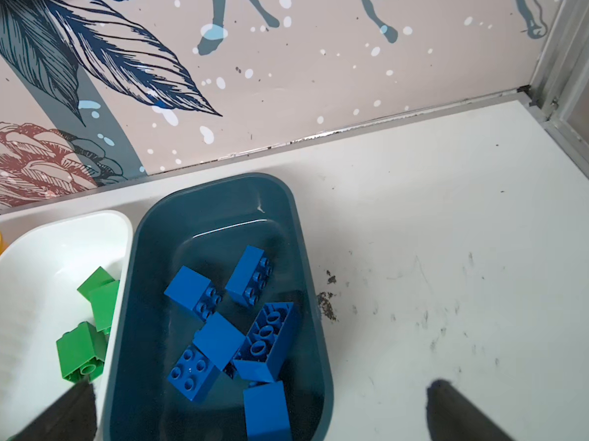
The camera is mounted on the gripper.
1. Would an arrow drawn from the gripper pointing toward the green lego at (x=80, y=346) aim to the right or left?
Left.
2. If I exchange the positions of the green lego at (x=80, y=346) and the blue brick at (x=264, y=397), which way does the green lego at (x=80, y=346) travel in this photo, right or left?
Right.
